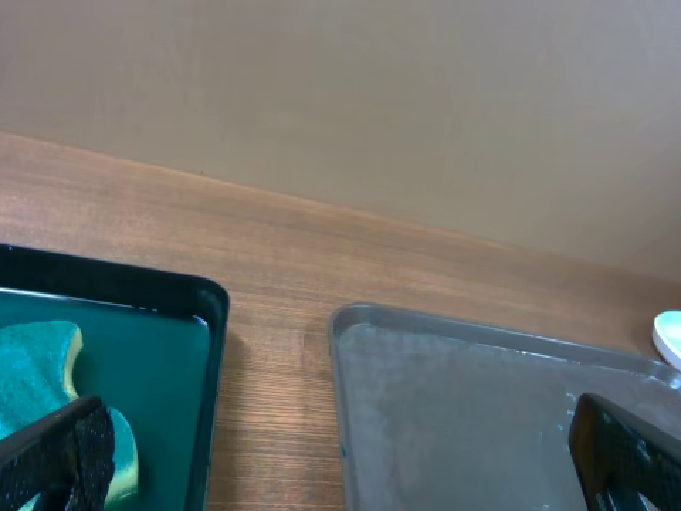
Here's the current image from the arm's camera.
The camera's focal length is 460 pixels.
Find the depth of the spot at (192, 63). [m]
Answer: 0.508 meters
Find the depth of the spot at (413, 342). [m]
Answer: 0.413 meters
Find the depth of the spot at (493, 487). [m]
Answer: 0.301 meters
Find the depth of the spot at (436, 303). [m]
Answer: 0.487 meters
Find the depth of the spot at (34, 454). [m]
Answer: 0.073 meters
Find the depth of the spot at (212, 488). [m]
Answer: 0.249 meters
